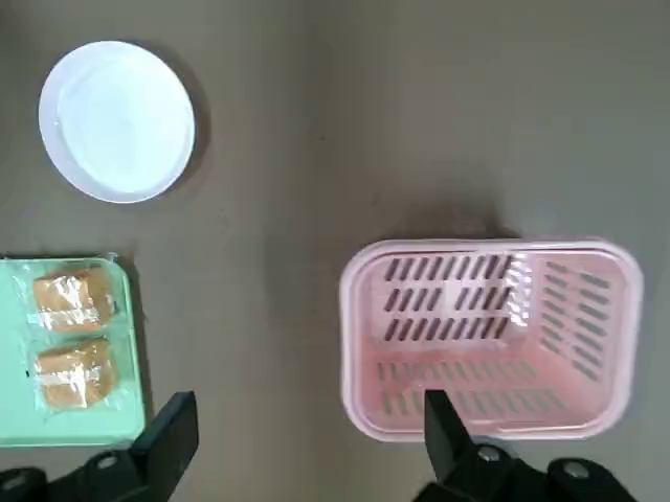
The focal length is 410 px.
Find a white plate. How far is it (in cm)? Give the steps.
Pixel: (117, 120)
Opposite edges: (116, 42), (116, 202)
Apparent span = 202 - 42 = 160 px
True span ≈ 18.6 cm
Depth = focal length * true span / apparent span = 410 * 18.6 / 160 = 47.7 cm
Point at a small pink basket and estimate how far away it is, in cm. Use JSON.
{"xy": [519, 326], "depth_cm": 53.9}
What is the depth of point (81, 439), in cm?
57.1
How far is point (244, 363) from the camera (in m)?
0.55
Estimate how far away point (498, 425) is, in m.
0.41
